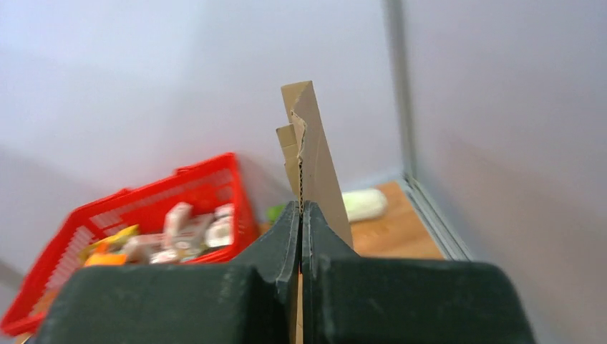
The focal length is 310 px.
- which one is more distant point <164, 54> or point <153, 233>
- Point <153, 233>
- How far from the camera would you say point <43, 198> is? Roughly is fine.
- 78 cm
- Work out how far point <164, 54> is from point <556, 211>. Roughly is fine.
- 70 cm
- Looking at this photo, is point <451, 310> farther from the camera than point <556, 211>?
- No
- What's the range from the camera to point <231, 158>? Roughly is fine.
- 73 cm
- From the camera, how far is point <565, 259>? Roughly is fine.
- 39 cm
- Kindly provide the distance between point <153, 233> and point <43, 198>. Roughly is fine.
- 28 cm
